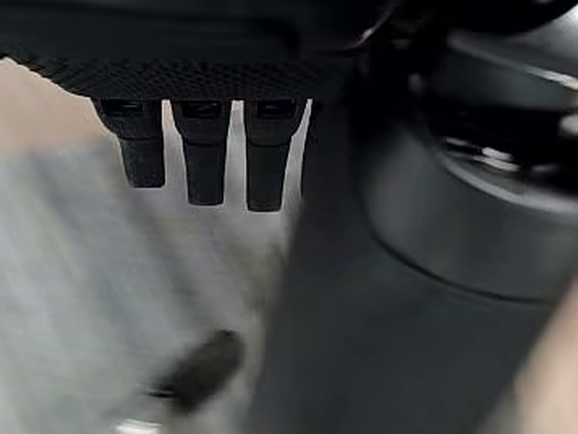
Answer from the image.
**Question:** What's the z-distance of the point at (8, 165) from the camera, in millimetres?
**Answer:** 590 millimetres

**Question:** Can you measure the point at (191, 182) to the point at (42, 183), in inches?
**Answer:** 19.8 inches

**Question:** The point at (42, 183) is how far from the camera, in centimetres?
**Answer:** 58.9 centimetres

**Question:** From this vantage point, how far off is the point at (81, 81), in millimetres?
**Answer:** 83 millimetres

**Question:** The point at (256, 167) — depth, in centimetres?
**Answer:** 16.0 centimetres

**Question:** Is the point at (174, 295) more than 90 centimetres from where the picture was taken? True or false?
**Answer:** false

